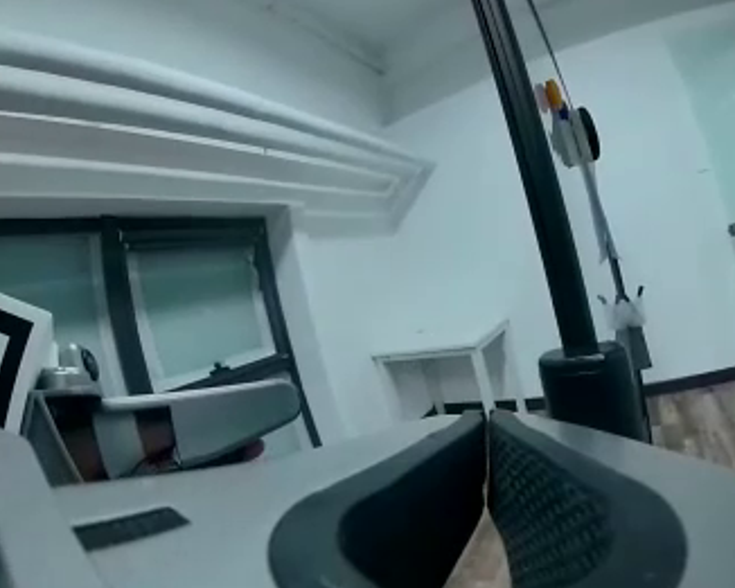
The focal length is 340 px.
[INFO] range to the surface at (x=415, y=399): 272 cm
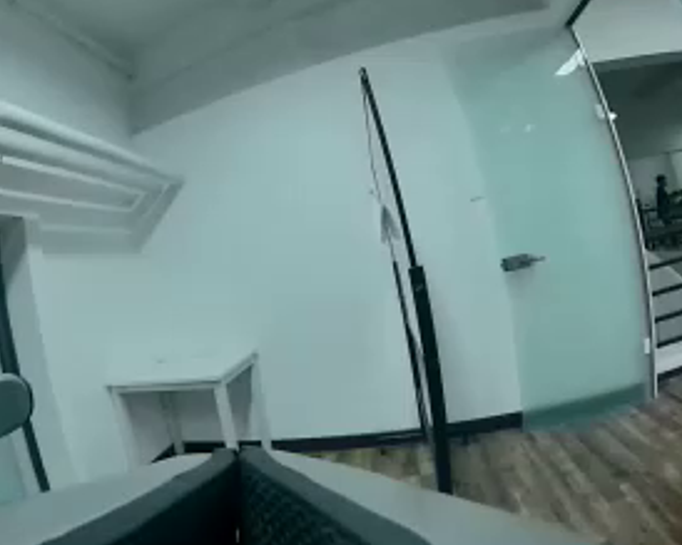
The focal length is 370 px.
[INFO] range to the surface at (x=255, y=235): 245 cm
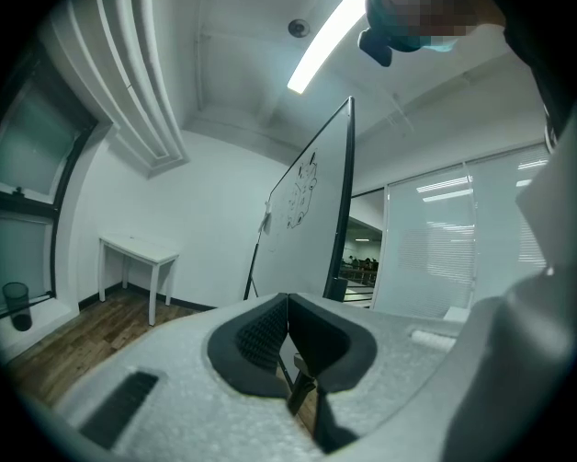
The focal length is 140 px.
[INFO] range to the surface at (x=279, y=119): 227 cm
